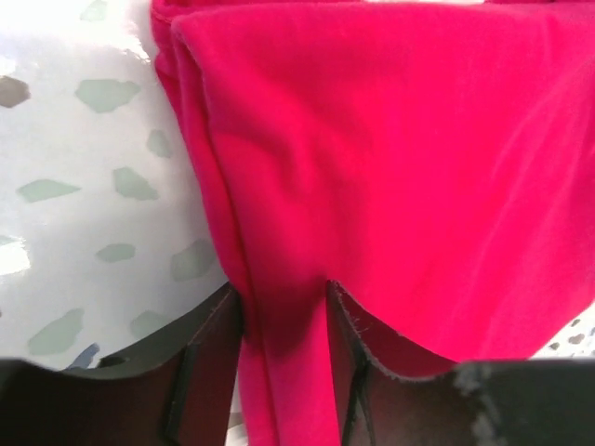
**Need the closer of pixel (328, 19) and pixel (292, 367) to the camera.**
pixel (328, 19)

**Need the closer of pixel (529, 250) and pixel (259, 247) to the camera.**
pixel (259, 247)

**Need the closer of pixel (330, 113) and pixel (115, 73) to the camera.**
pixel (115, 73)

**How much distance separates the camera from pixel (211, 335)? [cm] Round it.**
9

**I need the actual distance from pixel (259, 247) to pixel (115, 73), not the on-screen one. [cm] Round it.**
7

